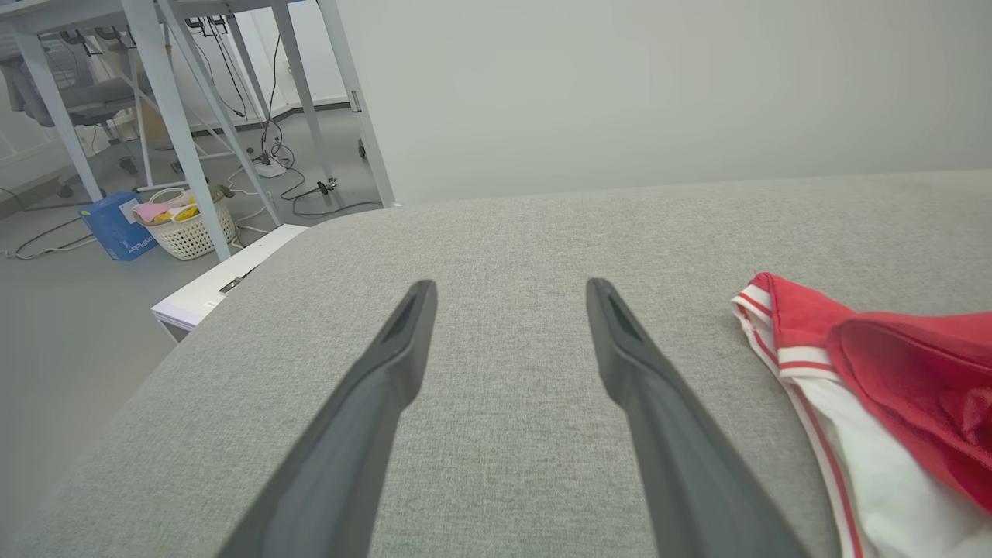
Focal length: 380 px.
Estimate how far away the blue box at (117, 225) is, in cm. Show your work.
Real span ≈ 23.4 cm
Edge pixels: (104, 197), (134, 259)
Span in the image = √((134 − 104)² + (259 − 197)²) = 69 px
Depth = focal length × real span / span in the image = 380 × 23.4 / 69 = 128.9 cm
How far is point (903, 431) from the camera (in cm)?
15.2
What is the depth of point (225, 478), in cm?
20.4
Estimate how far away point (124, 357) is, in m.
0.93
